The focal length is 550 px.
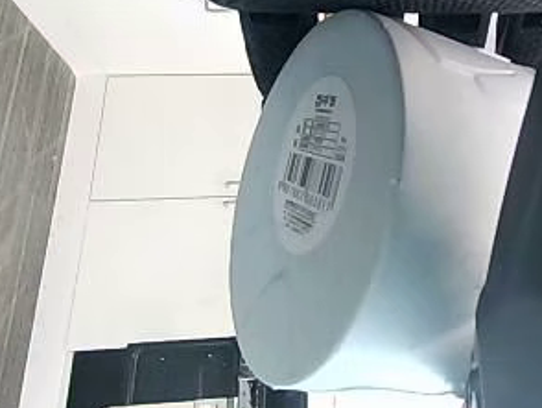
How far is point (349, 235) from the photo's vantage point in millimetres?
80

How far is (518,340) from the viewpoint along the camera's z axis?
2.23 inches

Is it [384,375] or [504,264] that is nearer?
[504,264]

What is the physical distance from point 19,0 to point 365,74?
1.65 metres

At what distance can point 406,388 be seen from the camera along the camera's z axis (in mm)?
82

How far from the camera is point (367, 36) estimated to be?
8.3 centimetres

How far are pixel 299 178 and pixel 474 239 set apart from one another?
1.32 inches

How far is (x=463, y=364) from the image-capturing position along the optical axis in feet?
0.25

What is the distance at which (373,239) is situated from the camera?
0.07 metres

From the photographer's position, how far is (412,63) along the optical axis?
3.01 inches

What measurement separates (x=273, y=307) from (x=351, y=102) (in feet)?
0.12

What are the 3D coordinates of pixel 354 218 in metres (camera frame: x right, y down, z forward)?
(0.012, 0.002, 0.079)

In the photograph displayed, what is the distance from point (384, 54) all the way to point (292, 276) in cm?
3.9

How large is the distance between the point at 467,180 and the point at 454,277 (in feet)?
0.04

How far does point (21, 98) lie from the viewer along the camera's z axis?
5.363ft

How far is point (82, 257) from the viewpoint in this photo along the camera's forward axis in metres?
1.75

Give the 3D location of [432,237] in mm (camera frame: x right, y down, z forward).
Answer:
(22, 5, 73)

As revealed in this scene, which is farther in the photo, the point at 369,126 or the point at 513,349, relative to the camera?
the point at 369,126

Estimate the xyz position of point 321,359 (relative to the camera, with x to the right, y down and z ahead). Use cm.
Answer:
(0.8, 2.2, 8.2)
